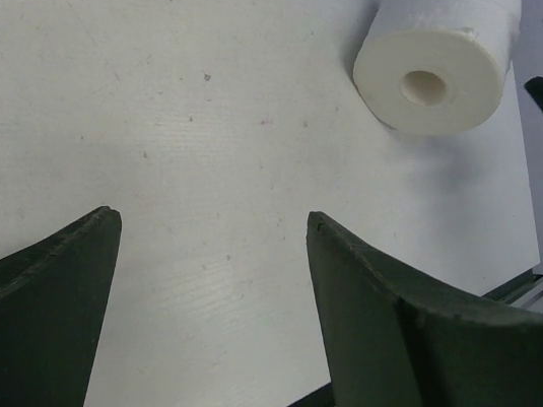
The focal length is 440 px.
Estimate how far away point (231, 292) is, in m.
0.274
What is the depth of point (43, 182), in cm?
21.0
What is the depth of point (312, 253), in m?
0.137
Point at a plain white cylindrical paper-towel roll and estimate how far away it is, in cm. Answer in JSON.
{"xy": [435, 52], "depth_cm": 31.7}
